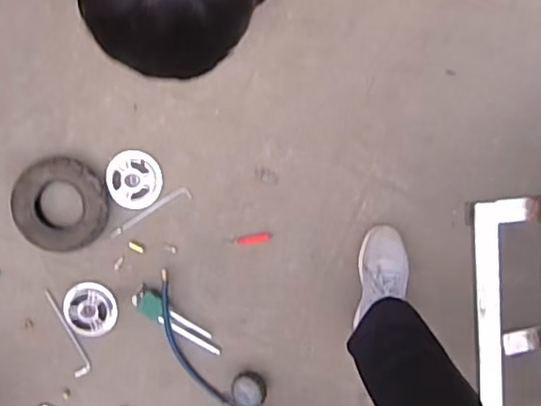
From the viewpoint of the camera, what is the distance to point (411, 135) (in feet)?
3.714

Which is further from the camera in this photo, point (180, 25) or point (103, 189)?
point (103, 189)

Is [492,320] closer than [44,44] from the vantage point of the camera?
Yes

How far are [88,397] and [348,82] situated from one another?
2.804 feet

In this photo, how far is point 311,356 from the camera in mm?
1182

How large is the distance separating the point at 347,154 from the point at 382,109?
0.111 meters

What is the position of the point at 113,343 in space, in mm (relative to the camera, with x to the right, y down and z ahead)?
(-329, 295, 1205)

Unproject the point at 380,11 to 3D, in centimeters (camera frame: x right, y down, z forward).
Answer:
(21.0, -36.6, 108.5)

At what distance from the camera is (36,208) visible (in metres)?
1.139

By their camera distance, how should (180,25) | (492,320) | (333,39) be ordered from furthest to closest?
(333,39), (492,320), (180,25)

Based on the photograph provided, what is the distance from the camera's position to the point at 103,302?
3.878 ft

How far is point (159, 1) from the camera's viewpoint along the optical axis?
0.471 metres

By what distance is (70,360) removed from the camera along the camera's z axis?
1219mm

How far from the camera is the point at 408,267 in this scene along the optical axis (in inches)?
44.18

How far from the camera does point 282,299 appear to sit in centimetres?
117.6

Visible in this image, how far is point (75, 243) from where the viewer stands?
3.732 feet

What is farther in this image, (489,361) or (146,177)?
(146,177)

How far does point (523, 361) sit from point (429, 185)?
0.367m

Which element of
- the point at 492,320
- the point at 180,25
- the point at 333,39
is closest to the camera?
the point at 180,25

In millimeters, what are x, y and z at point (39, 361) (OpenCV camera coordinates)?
(-492, 338, 1225)

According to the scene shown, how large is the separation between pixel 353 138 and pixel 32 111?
0.653m

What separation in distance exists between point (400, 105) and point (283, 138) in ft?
0.788

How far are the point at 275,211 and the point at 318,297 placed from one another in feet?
0.650
